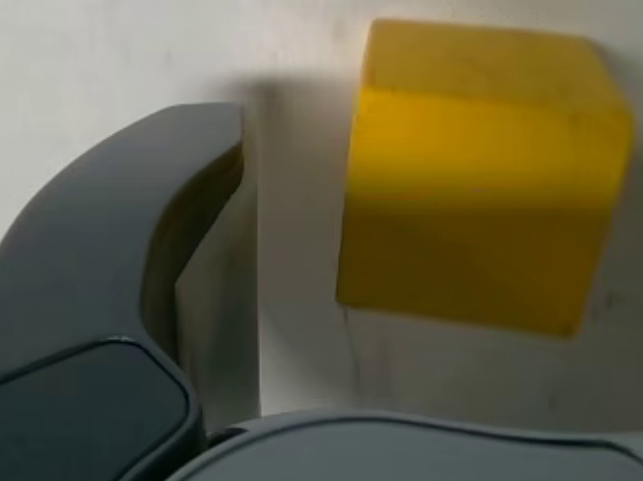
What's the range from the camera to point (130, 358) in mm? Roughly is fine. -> 73
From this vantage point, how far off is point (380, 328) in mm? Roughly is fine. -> 188
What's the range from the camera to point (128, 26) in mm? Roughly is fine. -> 153
